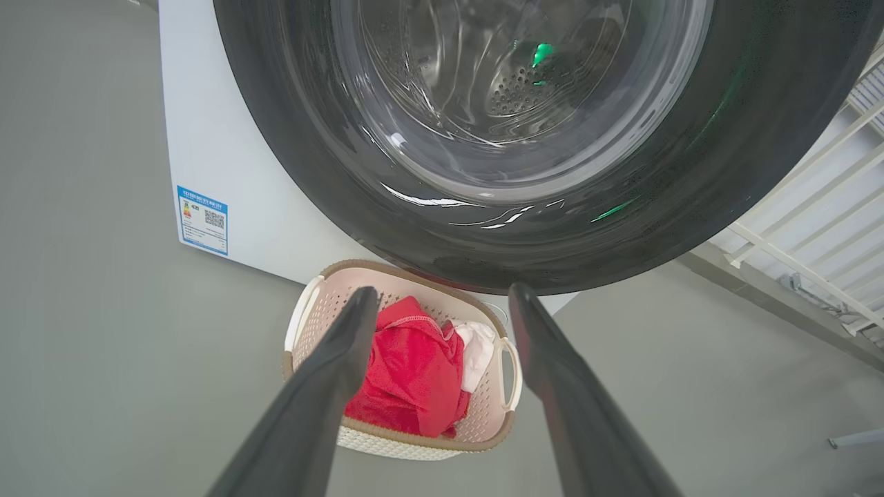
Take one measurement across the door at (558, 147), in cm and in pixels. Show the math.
Real size ≈ 47.4 cm
Endpoints: (271, 147), (809, 147)
Size in pixels = 809 - 271 = 538 px
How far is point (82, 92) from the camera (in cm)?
65.3
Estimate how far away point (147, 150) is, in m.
0.63
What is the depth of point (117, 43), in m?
0.78
